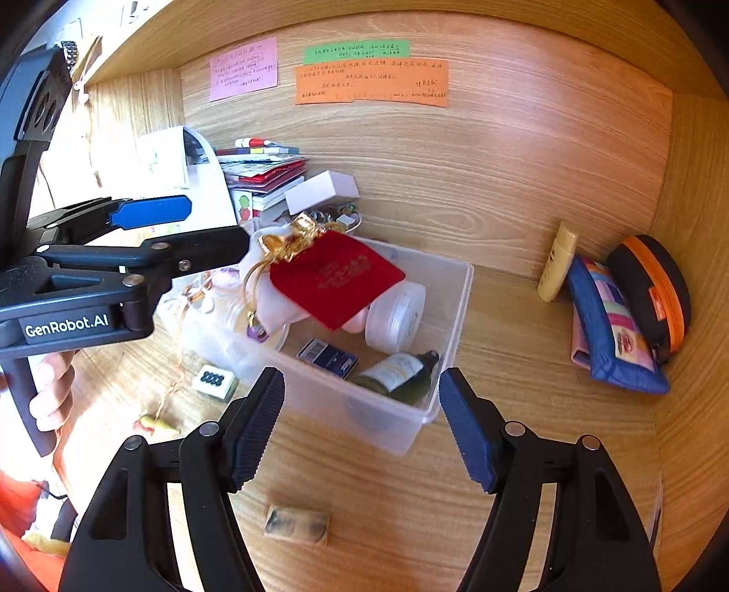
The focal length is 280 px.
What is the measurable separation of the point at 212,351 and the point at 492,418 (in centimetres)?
22.0

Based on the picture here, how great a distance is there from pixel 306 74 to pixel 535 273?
0.42 meters

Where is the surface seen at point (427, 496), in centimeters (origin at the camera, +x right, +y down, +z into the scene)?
(4.5, 13.0, 15.4)

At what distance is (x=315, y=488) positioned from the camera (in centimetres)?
15.9

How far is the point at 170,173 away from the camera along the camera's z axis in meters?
0.27

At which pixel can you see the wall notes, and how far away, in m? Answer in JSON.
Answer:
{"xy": [372, 82], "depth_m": 0.272}

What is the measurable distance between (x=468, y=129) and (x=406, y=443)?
0.33m

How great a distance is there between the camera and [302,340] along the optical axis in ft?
0.88

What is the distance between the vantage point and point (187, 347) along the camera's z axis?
255 mm

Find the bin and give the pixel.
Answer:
[456, 310]

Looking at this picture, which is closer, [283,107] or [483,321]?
[483,321]

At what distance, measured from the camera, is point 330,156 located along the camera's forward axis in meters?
0.36

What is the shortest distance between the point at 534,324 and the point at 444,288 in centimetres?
12.8

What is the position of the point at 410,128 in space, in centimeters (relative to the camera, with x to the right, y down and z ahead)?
(6.3, -21.7, 29.7)

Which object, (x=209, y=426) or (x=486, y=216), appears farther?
(x=486, y=216)

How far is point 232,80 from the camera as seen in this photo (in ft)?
1.02

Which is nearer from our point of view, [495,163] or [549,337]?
[549,337]

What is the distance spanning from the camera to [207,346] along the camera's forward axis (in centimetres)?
21.4

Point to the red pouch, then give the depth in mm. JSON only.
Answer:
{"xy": [337, 278], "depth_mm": 181}

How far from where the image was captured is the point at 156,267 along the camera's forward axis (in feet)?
0.26
